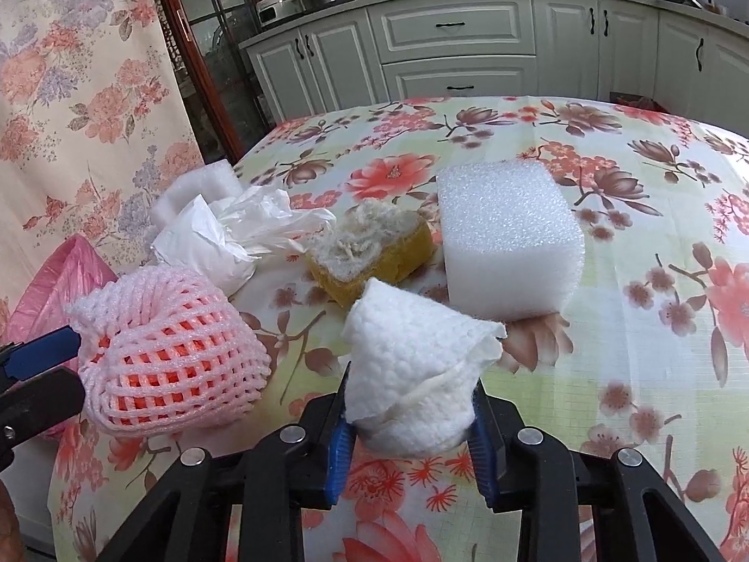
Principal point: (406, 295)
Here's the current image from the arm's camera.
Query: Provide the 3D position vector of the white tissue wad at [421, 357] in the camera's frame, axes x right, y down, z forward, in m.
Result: 0.003, 0.017, 0.084
